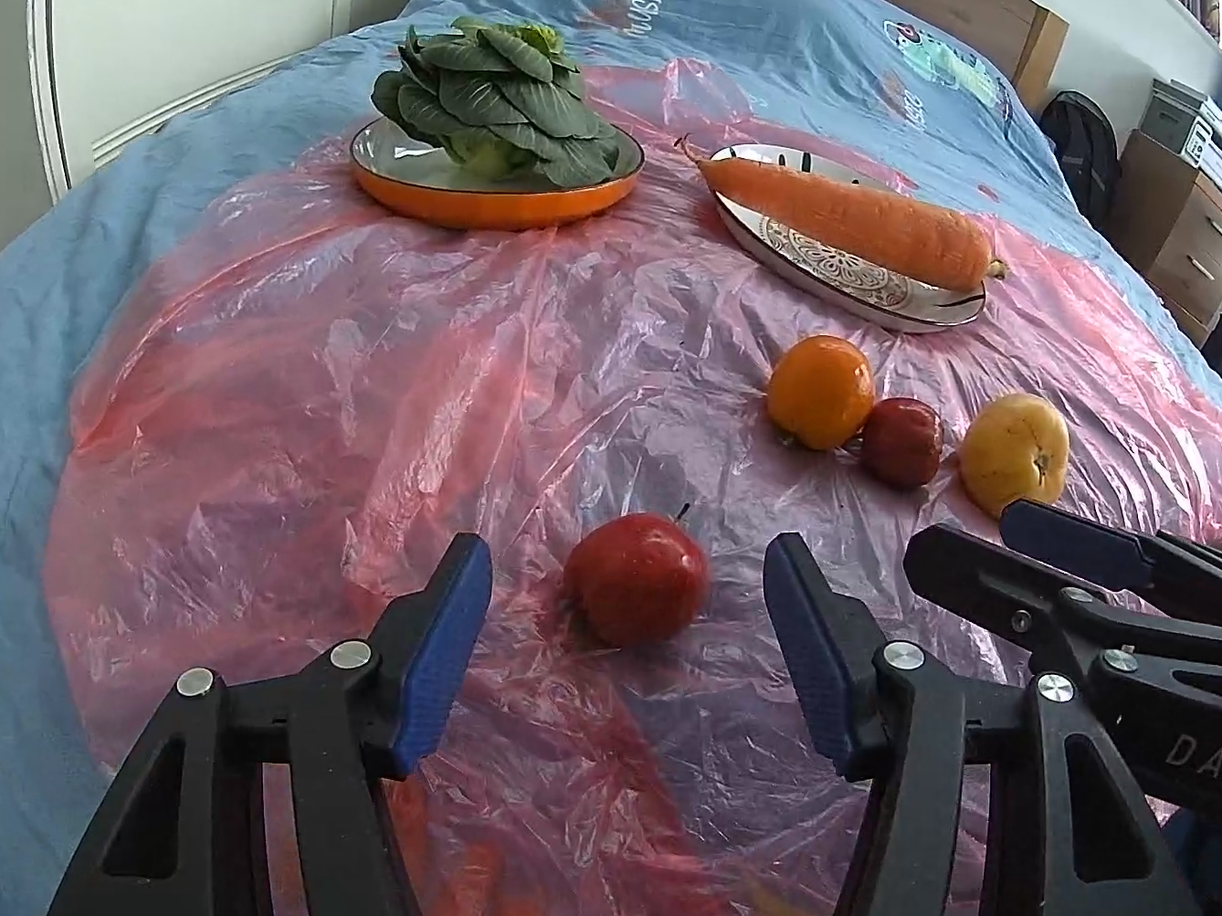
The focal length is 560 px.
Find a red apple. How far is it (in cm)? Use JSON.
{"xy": [636, 577], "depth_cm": 11.8}
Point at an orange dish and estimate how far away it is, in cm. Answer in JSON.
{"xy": [493, 197], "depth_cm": 23.9}
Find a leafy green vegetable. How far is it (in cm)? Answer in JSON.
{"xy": [493, 93], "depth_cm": 24.2}
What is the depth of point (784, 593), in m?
0.103
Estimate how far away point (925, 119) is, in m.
0.851
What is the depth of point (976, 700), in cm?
6.3
